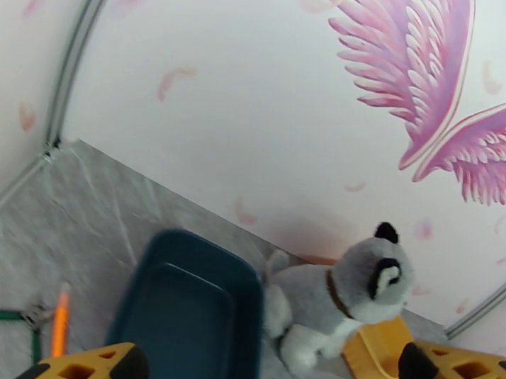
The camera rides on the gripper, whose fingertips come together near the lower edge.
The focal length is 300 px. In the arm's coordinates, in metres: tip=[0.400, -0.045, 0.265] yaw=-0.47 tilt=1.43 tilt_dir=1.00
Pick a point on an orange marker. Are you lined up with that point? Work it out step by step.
Orange marker: pixel (62, 312)
Where the gripper would land if it went straight down: below the picture
Error right in the picture ≈ -0.118 m
Error up in the picture ≈ 0.091 m
Picture right, in the arm's axes = (cos(yaw), sin(yaw)) = (cos(-0.47), sin(-0.47)) = (0.892, -0.453)
Picture up, in the arm's axes = (-sin(yaw), cos(yaw)) = (0.453, 0.892)
Move = error right × picture right + error up × picture up = -0.118 × (0.892, -0.453) + 0.091 × (0.453, 0.892) = (-0.064, 0.135) m
New position = tip + move = (0.400, -0.045) + (-0.064, 0.135) = (0.336, 0.090) m
Length of the move = √((-0.064)² + 0.135²) = 0.149 m
Lined up (within 0.02 m)? 0.149 ≥ 0.02, so no
